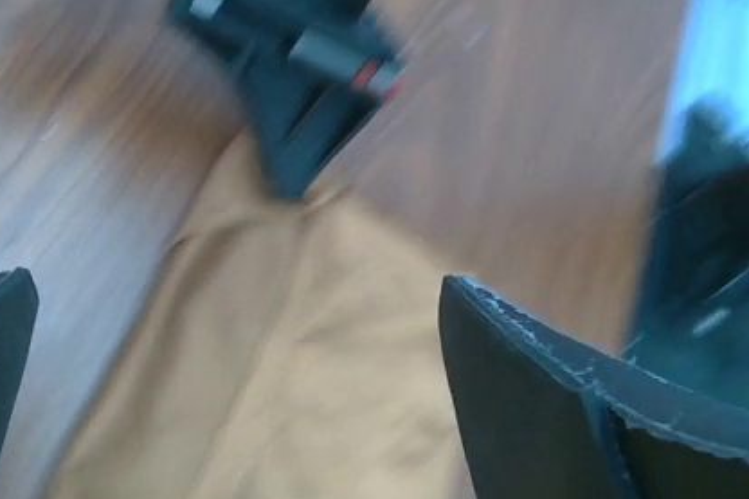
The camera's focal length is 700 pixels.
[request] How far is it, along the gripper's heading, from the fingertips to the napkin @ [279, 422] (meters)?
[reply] 0.05 meters
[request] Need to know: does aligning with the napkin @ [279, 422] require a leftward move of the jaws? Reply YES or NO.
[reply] NO
